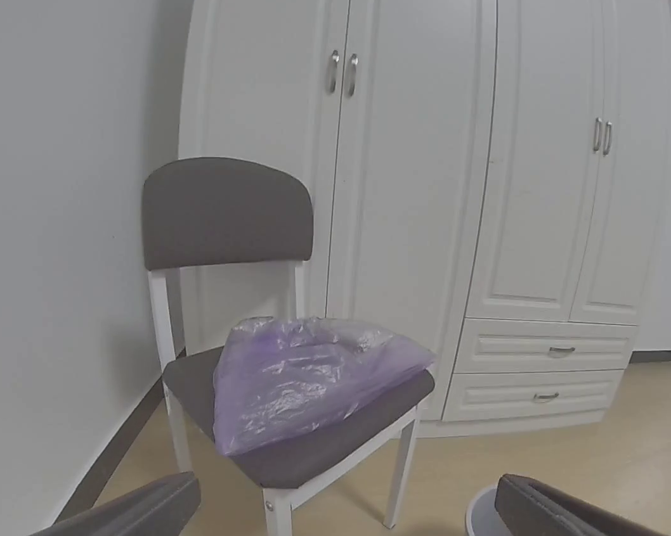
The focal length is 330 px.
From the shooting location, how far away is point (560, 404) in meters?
0.99

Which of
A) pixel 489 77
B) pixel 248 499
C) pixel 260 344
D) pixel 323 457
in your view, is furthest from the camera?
pixel 489 77

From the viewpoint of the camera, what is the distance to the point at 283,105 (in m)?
0.77

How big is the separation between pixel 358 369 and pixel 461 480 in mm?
677

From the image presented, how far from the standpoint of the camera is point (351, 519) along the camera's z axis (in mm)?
661

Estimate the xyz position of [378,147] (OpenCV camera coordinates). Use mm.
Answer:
(104, -302, 803)

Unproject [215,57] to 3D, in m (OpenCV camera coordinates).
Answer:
(-0.295, -0.532, 0.736)

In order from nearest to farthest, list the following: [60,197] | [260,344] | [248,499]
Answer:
[260,344], [60,197], [248,499]

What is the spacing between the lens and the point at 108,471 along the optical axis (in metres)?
0.69

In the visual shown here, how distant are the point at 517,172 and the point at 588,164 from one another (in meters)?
0.27

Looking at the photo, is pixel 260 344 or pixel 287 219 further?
pixel 287 219

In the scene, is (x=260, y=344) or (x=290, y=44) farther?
(x=290, y=44)

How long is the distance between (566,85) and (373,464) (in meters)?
1.27

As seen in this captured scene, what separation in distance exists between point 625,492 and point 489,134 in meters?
1.17

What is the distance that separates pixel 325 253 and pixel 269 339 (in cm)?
34.1

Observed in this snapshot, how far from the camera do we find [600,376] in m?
0.98

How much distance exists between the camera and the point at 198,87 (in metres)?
0.75

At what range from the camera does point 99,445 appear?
26.92 inches

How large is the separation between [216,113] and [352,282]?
55.0cm

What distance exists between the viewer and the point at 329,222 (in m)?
0.83

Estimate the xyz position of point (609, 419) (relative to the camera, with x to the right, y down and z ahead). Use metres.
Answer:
(1.199, 0.620, 1.055)

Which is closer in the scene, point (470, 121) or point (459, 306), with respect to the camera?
point (470, 121)

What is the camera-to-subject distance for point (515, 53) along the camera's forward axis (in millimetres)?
764
